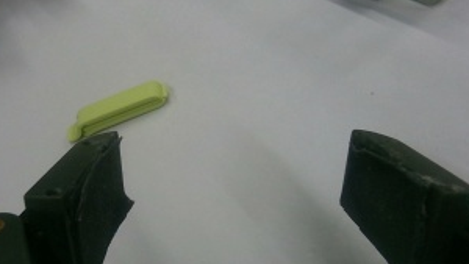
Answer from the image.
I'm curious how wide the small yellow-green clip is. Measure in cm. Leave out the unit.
1.5
